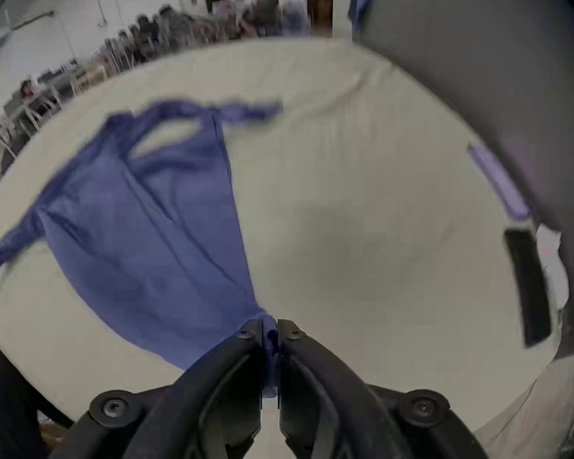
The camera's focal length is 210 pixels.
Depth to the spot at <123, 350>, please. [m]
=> 0.148 metres, roughly.
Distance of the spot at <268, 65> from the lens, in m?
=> The camera is 0.501 metres from the spot at <268, 65>.
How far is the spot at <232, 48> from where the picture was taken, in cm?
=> 72.2 centimetres.
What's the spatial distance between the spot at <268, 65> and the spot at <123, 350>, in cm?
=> 70.9 centimetres or so.
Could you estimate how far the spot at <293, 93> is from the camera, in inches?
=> It's about 14.9 inches away.
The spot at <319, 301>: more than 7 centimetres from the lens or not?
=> yes
